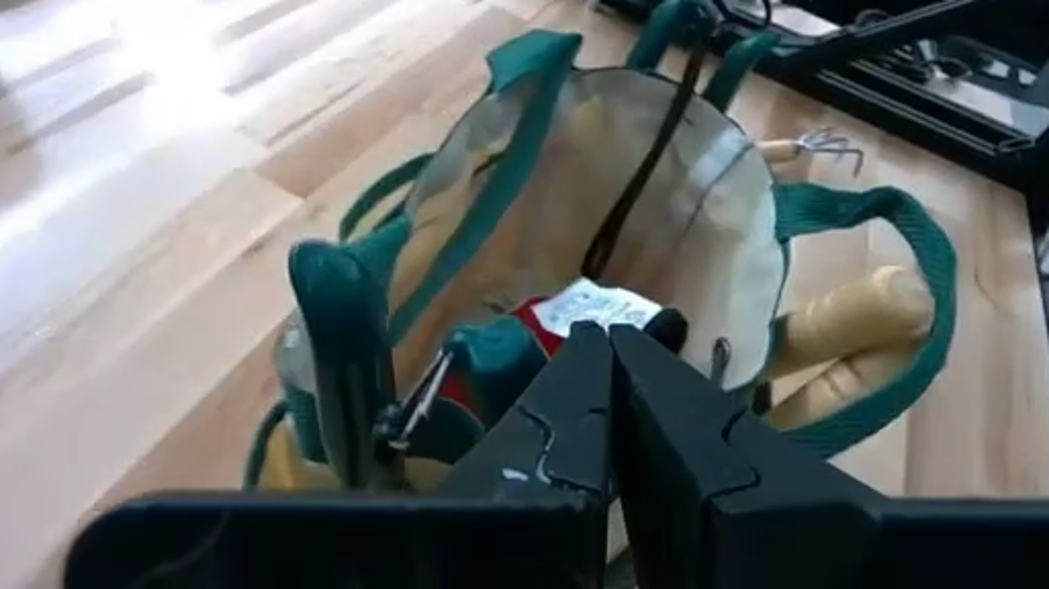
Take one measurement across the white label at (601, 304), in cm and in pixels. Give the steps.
Actual span: about 3.8 cm
Opposite edges: (532, 312), (646, 299)
Apparent span = sqrt((646 - 532)^2 + (312 - 299)^2) = 115 px
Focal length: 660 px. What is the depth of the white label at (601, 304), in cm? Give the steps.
Depth = focal length * actual span / apparent span = 660 * 3.8 / 115 = 21.8 cm
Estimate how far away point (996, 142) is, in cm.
62.9
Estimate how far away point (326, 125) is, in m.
0.442
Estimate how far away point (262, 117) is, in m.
0.431
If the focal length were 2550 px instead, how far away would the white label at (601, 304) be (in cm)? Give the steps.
Depth = focal length * actual span / apparent span = 2550 * 3.8 / 115 = 84.3 cm
